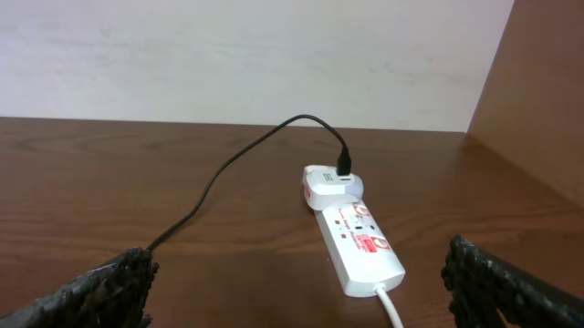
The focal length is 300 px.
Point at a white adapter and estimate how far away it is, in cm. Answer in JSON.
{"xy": [368, 265], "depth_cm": 28.7}
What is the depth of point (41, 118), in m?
0.546
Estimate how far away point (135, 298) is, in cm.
8.3
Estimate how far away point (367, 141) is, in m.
0.603
